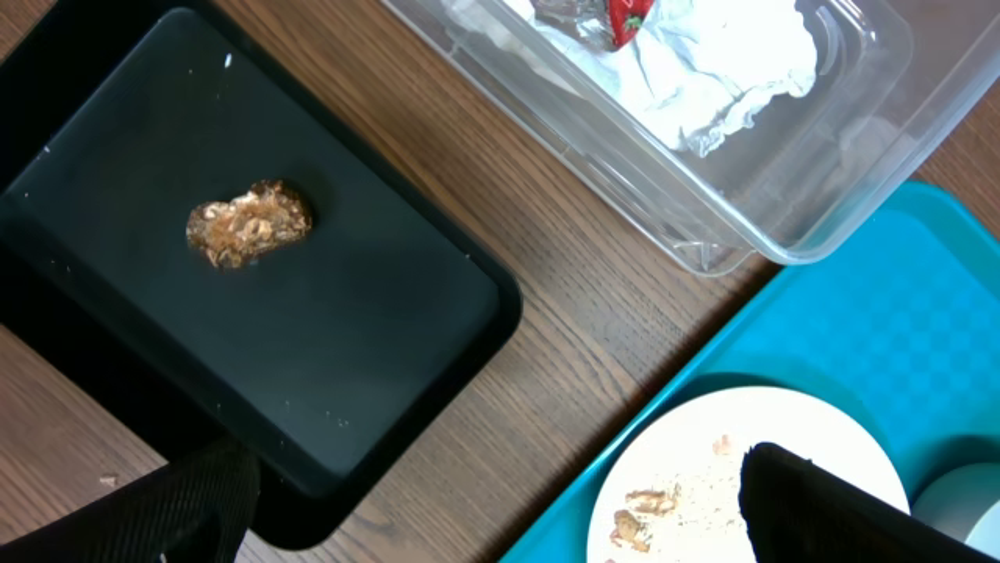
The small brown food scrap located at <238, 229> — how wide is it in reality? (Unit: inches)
1.2in
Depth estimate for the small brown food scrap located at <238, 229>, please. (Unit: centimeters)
26.6cm
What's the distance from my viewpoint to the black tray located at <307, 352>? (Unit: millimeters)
294mm
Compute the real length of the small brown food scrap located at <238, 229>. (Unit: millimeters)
63mm
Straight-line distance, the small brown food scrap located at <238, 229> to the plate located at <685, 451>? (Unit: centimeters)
27.8cm
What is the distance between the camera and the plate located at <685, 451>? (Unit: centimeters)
29.6cm
